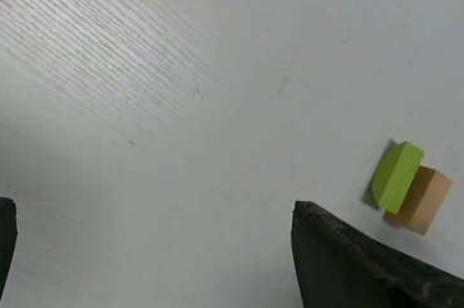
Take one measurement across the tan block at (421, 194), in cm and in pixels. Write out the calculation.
True size ≈ 5.0 cm
Edges: (404, 226), (435, 170)
Apparent size = sqrt((435 - 404)^2 + (226 - 170)^2) = 64 px
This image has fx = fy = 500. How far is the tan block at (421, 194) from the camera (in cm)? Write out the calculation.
Distance = focal length * true size / apparent size = 500 * 5.0 / 64 = 39.1 cm
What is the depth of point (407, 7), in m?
0.369
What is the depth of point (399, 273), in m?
0.088
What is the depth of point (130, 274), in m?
0.321
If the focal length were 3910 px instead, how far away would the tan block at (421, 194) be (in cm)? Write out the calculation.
Distance = focal length * true size / apparent size = 3910 * 5.0 / 64 = 305.5 cm
